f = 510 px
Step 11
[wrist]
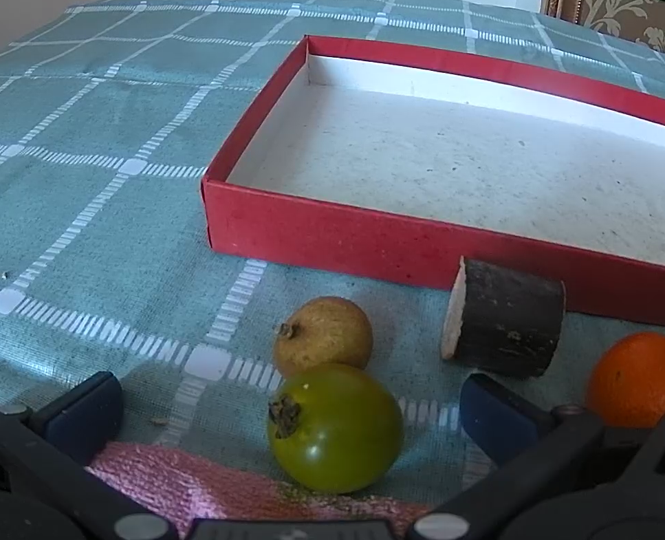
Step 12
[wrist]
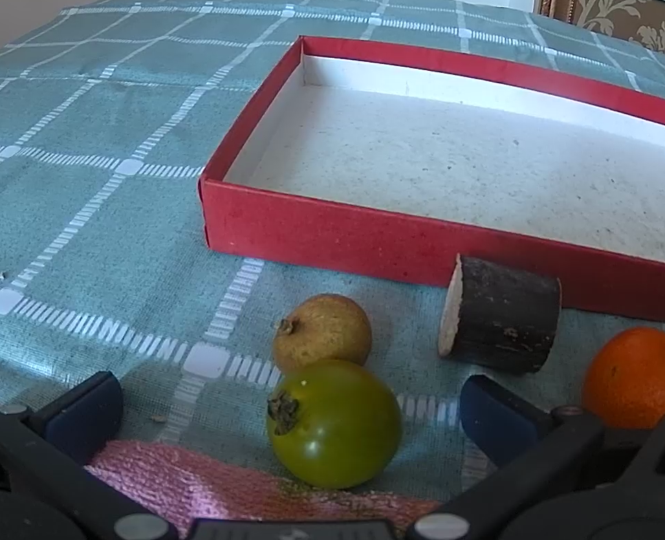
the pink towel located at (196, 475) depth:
12 centimeters
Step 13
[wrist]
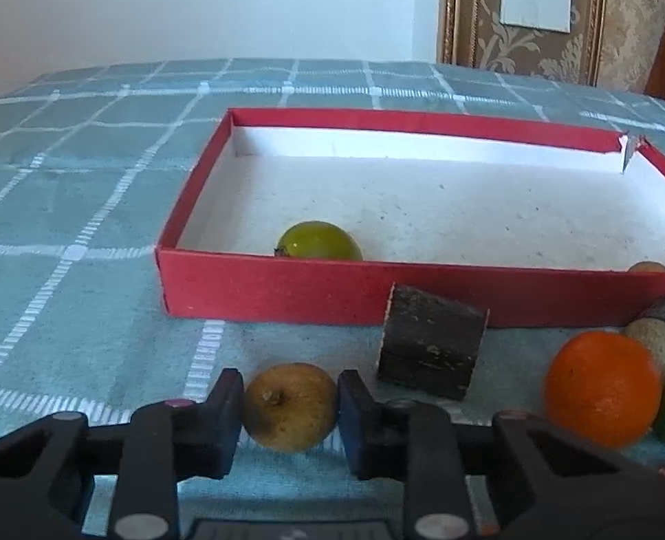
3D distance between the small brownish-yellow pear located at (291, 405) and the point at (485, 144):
28 centimeters
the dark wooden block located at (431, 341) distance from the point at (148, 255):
15 centimeters
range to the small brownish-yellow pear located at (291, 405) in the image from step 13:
13 centimeters
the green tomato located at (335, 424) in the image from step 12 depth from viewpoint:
12 centimeters
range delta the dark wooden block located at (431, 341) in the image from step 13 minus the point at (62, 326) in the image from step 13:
-3 centimeters
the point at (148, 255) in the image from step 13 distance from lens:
25 centimeters
